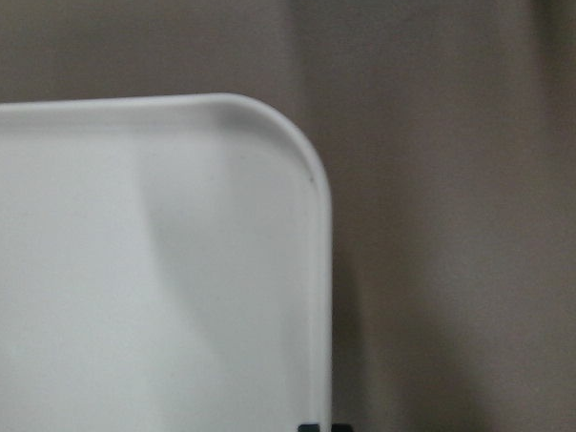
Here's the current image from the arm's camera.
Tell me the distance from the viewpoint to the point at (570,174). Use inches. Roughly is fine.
The depth is 9in.
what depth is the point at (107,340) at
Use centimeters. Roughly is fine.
Roughly 19cm from the viewpoint.
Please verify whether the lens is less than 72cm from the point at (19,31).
Yep
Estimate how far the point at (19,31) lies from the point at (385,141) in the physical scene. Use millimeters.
roughly 256mm
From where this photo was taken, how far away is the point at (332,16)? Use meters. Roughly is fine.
It's about 0.25m away.
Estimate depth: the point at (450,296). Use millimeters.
The point at (450,296) sits about 261mm away.
